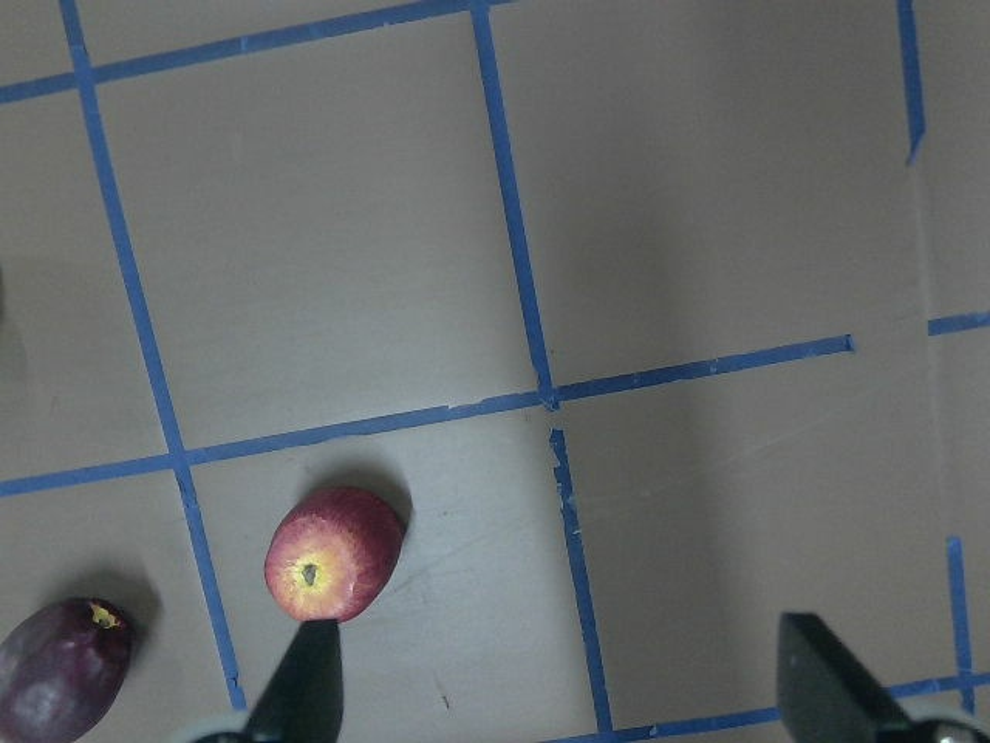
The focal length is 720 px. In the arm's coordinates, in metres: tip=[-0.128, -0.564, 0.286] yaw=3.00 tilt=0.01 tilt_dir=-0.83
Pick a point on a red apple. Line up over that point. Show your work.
Red apple: at (334, 548)
Spot straight below the gripper: (527, 417)
Error right in the image: about -0.110 m
Error up in the image: about -0.061 m
Image right, in the arm's axes = (cos(yaw), sin(yaw)) = (cos(3.00), sin(3.00)) = (-0.990, 0.141)
Image up, in the arm's axes = (-sin(yaw), cos(yaw)) = (-0.141, -0.990)
Move = error right * image right + error up * image up = -0.110 * (-0.990, 0.141) + (-0.061) * (-0.141, -0.990) = (0.118, 0.045) m
New position = tip + move = (-0.128, -0.564) + (0.118, 0.045) = (-0.010, -0.519) m
Distance to move = sqrt(0.118^2 + 0.045^2) = 0.126 m
Lined up before moving (within 0.02 m)? 0.126 >= 0.02, so no
